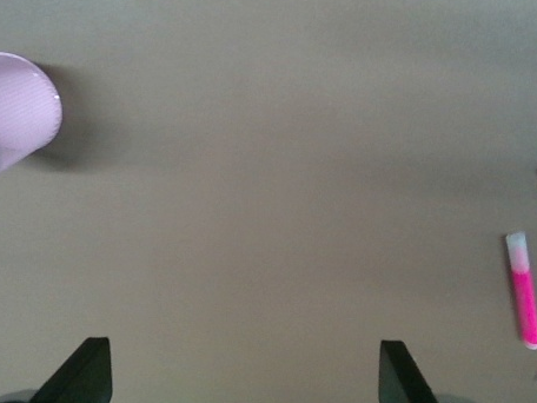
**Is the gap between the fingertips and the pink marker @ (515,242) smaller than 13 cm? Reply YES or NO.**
NO.

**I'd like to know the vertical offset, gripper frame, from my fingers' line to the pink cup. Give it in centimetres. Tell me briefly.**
Target offset 11.5 cm up.

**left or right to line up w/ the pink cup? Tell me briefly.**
left

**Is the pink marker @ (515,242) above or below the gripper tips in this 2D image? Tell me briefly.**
The pink marker @ (515,242) appears above the gripper tips in the 2D image.

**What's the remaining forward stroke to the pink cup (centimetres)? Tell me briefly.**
Around 15.4 cm forward.

